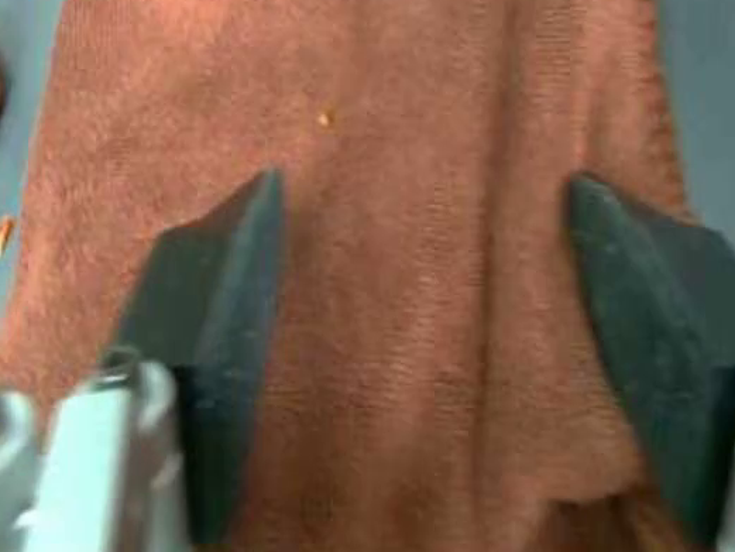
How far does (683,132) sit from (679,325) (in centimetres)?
6.4

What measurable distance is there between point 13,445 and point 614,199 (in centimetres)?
9.1

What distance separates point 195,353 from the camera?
8.5 centimetres

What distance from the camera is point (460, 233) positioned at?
0.13m

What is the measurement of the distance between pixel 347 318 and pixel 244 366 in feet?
0.10

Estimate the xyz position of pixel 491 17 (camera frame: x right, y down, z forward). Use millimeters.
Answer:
(27, -43, 148)

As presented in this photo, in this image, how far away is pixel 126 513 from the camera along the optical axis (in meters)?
0.07

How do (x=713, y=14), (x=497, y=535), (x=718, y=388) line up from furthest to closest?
(x=713, y=14), (x=497, y=535), (x=718, y=388)

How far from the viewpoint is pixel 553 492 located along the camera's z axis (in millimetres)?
113

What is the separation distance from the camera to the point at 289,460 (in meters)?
0.12

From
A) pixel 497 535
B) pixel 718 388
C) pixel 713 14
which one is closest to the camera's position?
pixel 718 388

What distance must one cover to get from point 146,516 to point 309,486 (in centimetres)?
4.4

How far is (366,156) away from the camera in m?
0.14

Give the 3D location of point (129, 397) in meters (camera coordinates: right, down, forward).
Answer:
(-0.027, 0.010, 0.077)

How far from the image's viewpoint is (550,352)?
0.396 feet

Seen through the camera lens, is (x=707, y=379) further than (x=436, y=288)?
No

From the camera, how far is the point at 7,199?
0.16 m

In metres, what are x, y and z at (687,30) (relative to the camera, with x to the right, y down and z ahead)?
(0.074, -0.042, 0.154)

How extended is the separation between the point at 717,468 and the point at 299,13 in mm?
107

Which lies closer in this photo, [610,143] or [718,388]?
[718,388]

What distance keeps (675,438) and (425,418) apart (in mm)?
40

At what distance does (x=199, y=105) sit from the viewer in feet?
0.47
